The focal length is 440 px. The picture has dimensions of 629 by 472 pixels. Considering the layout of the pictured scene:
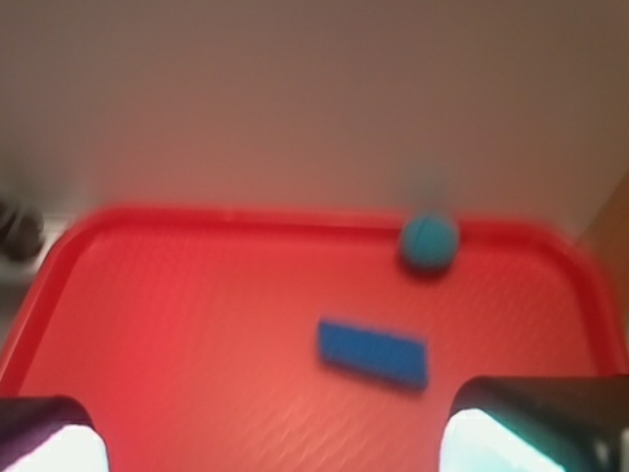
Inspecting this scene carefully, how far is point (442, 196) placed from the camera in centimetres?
37.6

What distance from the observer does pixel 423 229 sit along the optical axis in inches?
13.85

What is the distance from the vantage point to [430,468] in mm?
271

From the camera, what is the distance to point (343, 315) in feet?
1.086

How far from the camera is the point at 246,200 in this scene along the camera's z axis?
0.392m

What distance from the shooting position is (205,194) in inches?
15.38

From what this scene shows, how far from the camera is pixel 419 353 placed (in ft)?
1.010
